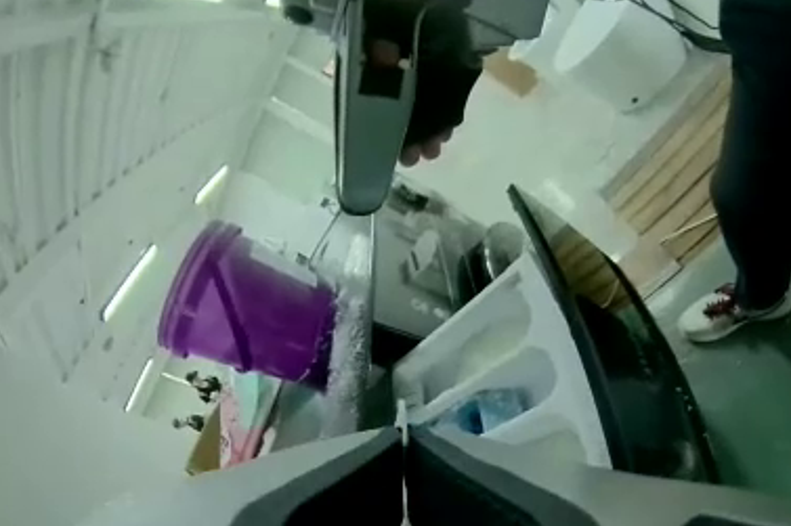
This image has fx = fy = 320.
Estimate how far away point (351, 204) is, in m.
0.166
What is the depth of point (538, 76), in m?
2.255
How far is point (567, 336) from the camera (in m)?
0.146
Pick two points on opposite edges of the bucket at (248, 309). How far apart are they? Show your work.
True size ≈ 13.5 cm
Edges: (238, 370), (267, 249)
Size in pixels = √((267 − 238)² + (370 − 249)²) = 124 px
